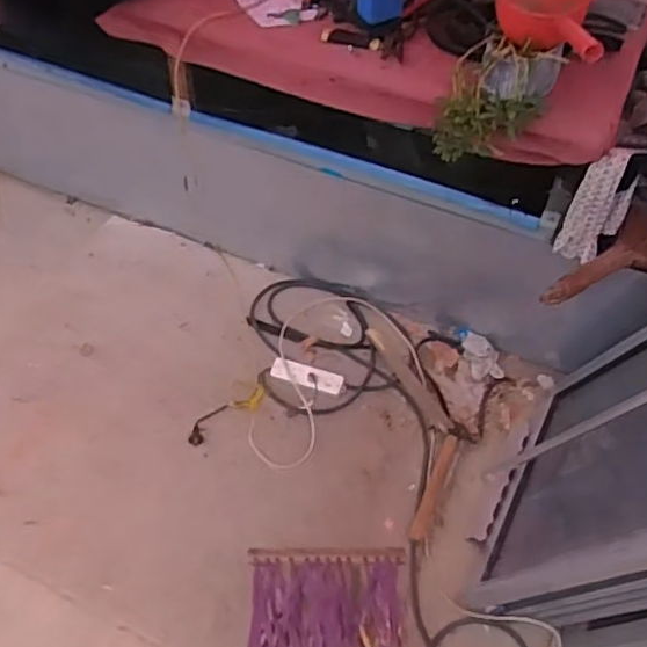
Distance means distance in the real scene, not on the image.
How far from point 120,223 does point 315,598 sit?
1.331m

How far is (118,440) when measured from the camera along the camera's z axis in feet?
5.563

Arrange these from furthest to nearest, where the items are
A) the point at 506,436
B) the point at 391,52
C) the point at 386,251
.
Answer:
the point at 386,251, the point at 506,436, the point at 391,52

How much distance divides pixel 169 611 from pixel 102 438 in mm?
454

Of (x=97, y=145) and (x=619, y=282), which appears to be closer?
(x=619, y=282)

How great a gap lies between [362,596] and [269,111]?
1487mm

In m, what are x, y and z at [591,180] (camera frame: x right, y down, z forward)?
(0.539, -0.286, 1.427)

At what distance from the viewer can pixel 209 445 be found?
1695 mm

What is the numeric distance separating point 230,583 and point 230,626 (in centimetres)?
9.3

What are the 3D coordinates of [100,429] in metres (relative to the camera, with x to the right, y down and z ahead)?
(-0.539, 0.257, 1.712)

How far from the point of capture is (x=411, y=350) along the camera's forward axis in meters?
1.892

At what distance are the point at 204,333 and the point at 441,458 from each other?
0.709 m

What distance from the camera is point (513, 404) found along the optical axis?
1.826 meters

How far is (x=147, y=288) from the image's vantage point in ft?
6.567

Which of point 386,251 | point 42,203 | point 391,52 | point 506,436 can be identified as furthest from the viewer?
point 42,203

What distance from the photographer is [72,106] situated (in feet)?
6.858

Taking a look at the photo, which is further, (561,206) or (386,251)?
(386,251)

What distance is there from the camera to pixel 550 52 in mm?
1300

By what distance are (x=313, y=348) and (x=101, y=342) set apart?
561 millimetres

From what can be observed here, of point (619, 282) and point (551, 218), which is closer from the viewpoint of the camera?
point (551, 218)

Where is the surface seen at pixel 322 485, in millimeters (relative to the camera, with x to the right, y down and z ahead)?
(-1, 381, 1651)

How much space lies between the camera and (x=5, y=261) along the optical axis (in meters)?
2.088

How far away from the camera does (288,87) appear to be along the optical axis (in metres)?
1.579
